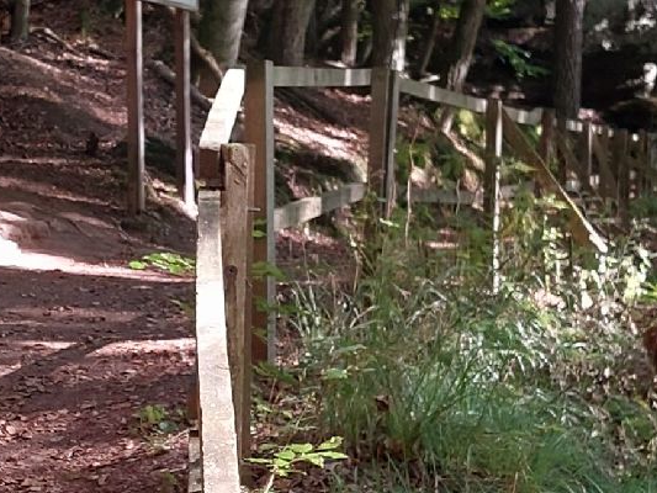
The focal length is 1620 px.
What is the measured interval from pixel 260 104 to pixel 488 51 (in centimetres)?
2064

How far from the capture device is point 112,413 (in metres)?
5.92

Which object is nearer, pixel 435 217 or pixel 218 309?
pixel 218 309

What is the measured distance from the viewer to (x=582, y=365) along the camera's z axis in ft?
21.1

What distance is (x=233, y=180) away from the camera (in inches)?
174

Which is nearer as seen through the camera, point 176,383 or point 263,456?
point 263,456

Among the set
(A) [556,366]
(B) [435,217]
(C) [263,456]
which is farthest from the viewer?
(B) [435,217]

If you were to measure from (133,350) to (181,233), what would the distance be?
225 inches

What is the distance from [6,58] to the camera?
53.0 ft

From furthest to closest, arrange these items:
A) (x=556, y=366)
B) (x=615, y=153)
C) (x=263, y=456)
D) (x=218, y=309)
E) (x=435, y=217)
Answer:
(x=615, y=153) > (x=435, y=217) > (x=556, y=366) > (x=263, y=456) > (x=218, y=309)

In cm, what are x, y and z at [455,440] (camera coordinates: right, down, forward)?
(38, 59, 498)

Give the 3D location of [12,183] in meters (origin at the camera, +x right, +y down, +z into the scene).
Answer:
(-2.57, -0.52, 13.07)

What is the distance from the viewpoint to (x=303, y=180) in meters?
14.7

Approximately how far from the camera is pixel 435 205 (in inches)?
371

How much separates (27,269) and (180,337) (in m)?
2.91

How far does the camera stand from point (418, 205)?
7.73 meters

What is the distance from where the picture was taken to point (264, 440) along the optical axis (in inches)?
199

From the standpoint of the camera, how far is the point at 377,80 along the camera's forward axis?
686 centimetres

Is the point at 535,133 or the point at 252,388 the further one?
the point at 535,133

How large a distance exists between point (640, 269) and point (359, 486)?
3373 mm

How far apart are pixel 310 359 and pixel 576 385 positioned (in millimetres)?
1408

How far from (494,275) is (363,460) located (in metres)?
1.75

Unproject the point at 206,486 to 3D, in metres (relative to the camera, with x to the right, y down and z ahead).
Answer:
(-0.22, 0.43, 2.88)
